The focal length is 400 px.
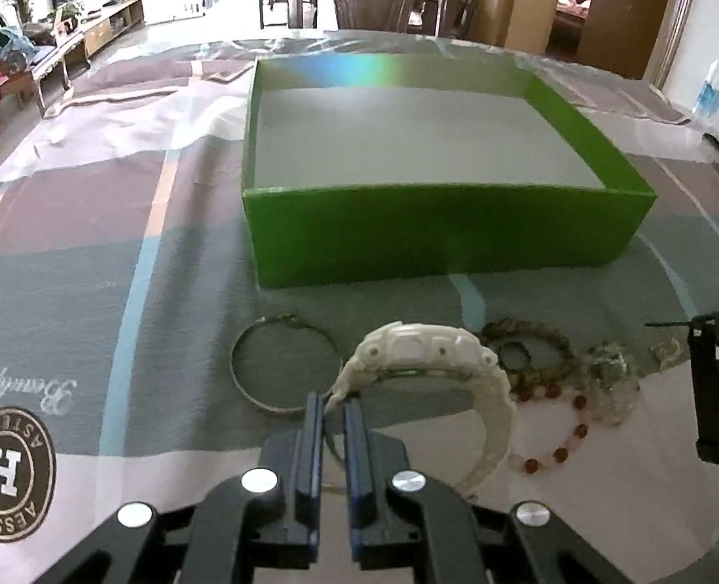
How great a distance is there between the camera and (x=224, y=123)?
0.355 metres

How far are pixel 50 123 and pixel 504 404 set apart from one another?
1.852 ft

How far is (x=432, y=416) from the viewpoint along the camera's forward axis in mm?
194

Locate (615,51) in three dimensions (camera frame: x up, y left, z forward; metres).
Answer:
(1.872, -2.037, 2.252)

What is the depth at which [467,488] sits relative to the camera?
13.2 cm

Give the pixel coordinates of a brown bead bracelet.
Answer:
(526,343)

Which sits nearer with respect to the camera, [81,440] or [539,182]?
[81,440]

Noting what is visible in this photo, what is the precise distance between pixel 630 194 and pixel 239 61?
492 mm

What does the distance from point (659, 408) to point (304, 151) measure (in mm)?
325

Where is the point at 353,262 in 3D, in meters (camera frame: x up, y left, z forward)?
(0.017, 0.003, 0.229)

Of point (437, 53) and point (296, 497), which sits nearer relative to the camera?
point (296, 497)

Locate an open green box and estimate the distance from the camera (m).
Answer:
[434,238], 0.223 m

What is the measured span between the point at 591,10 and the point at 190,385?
12.403ft

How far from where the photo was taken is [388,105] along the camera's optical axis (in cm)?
35.2

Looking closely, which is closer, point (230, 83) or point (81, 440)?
point (81, 440)

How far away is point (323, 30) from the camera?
59.7cm

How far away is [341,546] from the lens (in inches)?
5.94

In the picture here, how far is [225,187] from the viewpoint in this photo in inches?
11.56

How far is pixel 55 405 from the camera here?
0.562 ft

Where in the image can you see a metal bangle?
(258, 369)

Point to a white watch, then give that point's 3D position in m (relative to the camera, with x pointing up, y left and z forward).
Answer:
(434, 353), at (-0.018, -0.022, 0.118)
